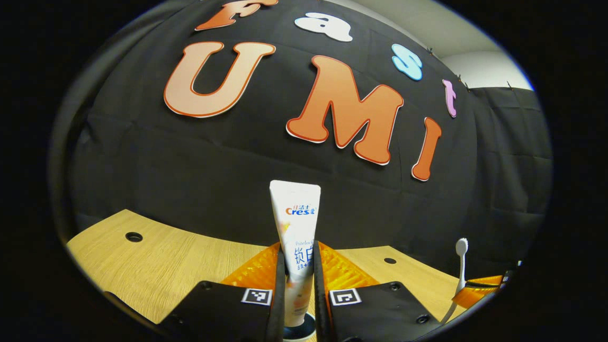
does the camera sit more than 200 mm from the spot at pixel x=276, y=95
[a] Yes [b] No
a
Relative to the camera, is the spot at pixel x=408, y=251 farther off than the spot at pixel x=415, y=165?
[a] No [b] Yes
b
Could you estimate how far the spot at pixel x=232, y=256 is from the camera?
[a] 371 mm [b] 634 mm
a
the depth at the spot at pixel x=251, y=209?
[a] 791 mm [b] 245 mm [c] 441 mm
c
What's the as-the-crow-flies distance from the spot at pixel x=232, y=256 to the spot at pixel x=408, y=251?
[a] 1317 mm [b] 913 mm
b
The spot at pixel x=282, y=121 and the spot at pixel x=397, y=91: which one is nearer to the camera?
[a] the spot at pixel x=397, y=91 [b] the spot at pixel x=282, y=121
b
